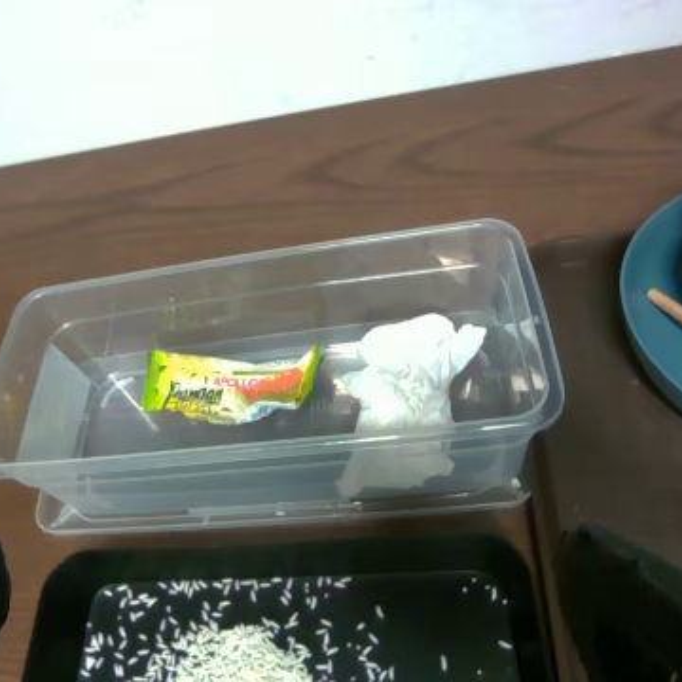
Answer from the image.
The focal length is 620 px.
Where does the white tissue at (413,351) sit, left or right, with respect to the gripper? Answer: right
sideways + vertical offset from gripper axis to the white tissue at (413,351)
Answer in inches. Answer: right by 3.5 inches, down by 4.2 inches
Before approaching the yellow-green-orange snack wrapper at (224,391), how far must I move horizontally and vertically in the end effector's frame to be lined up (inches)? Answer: left by 1.4 inches, down by 5.7 inches
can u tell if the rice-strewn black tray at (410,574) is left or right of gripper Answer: right
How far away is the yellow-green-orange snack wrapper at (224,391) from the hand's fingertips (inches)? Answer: approximately 13.0 inches
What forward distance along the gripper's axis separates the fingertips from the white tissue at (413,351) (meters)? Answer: approximately 0.281 meters
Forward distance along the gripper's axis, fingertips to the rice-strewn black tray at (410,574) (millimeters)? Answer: approximately 184 millimeters
